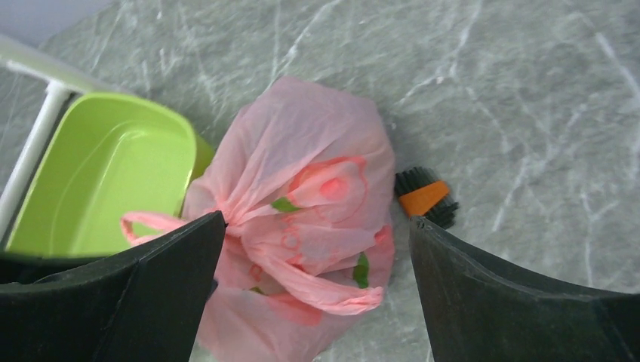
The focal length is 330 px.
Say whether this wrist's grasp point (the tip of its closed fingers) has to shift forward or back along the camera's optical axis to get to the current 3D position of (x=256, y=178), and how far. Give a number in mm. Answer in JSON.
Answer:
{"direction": "forward", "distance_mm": 111}

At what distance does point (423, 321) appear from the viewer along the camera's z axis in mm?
335

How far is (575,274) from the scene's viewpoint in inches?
11.76

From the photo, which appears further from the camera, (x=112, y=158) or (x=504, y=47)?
(x=112, y=158)

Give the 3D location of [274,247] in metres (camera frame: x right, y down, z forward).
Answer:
(-0.041, 0.054, 0.259)

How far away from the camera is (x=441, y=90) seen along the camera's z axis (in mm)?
374

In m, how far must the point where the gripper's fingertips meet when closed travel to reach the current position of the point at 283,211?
0.113

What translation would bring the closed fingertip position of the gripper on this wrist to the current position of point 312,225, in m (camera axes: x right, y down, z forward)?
(-0.005, 0.018, 0.113)

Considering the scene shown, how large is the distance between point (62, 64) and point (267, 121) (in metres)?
0.350

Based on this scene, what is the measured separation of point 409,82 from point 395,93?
0.067ft

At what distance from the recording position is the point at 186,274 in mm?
112

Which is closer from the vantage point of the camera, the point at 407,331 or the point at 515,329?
the point at 515,329

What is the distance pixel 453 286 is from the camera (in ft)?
0.310

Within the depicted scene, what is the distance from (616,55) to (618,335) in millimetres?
398

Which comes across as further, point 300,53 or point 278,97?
point 300,53

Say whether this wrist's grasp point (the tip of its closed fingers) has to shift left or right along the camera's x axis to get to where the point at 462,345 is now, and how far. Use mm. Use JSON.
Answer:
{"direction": "right", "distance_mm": 43}

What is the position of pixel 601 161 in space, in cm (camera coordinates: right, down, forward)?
(26.3, -1.8, 30.9)

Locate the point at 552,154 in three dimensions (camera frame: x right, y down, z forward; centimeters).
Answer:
(22.6, -2.5, 32.3)

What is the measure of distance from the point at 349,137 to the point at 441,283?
0.193m

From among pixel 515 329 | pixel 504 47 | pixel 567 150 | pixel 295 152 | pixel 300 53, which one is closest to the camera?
pixel 515 329

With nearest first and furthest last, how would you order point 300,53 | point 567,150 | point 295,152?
point 295,152 < point 567,150 < point 300,53

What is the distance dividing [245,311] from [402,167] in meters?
0.225

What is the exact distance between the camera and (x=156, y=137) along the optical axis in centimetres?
51.4

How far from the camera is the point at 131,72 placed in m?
0.569

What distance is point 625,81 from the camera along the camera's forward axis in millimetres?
315

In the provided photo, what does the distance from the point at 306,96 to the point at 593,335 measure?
0.887 ft

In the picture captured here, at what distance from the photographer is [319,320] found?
27.1 cm
